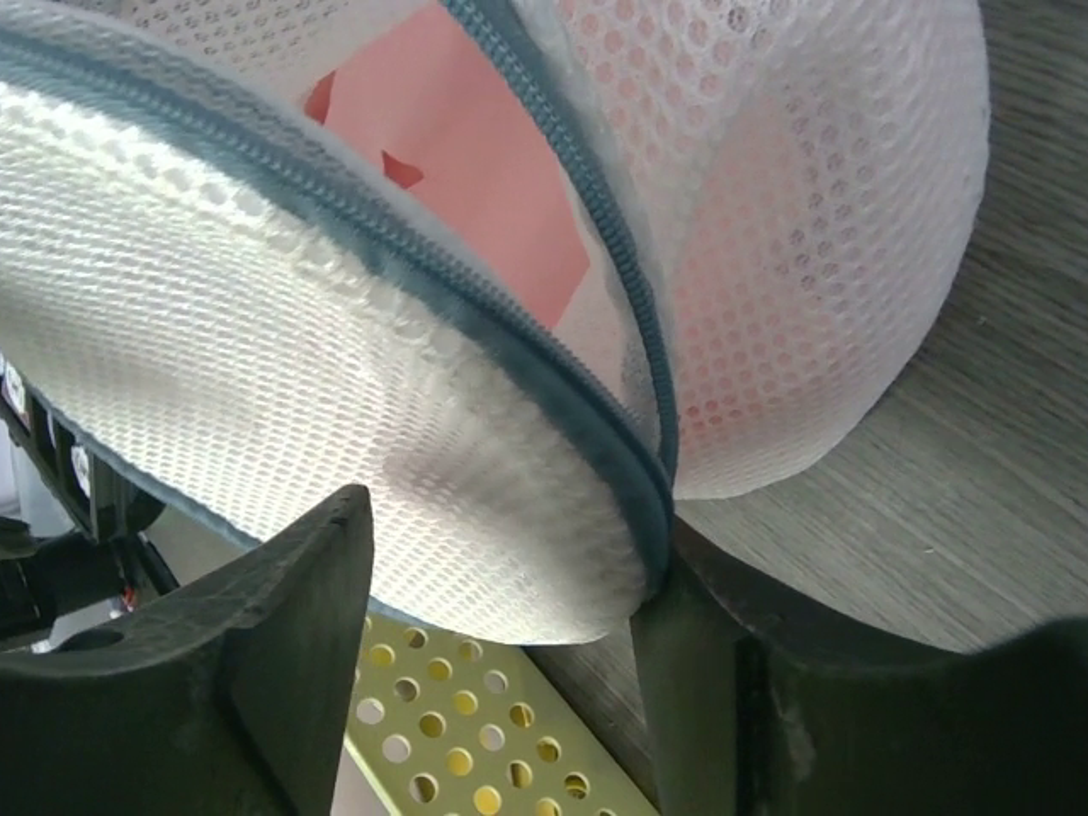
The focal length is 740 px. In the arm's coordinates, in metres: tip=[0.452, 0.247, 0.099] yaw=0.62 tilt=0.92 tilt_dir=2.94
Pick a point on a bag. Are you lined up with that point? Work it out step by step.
Bag: at (351, 255)
Going straight down, the gripper lands at: (697, 425)
Gap right in the image ≈ 0.019 m (measured in the arm's xy plane; from this camera angle, the point appears left of the landing spot)
Gap up in the image ≈ 0.051 m
Image right, in the arm's axes = (cos(yaw), sin(yaw)) = (cos(0.62), sin(0.62)) = (0.814, 0.581)
Image up, in the arm's axes = (-sin(yaw), cos(yaw)) = (-0.581, 0.814)
Move = gap right × image right + gap up × image up = 0.019 × (0.814, 0.581) + 0.051 × (-0.581, 0.814) = (-0.014, 0.053) m
Goal = tip + move = (0.452, 0.247) + (-0.014, 0.053) = (0.438, 0.300) m
Distance to move = √((-0.014)² + 0.053²) = 0.055 m
Lined up (within 0.02 m)? 0.055 ≥ 0.02, so no
